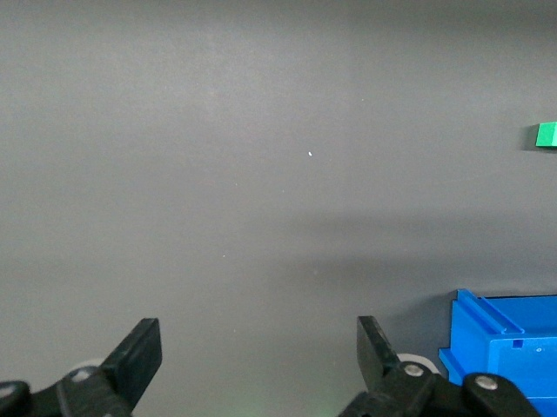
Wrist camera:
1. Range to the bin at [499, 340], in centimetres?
43 cm
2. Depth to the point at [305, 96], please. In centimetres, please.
52 cm
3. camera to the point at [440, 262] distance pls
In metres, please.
0.57 m
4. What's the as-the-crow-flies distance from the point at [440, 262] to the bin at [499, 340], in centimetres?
16 cm
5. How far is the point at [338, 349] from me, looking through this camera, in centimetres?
61 cm
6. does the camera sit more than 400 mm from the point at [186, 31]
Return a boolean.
True
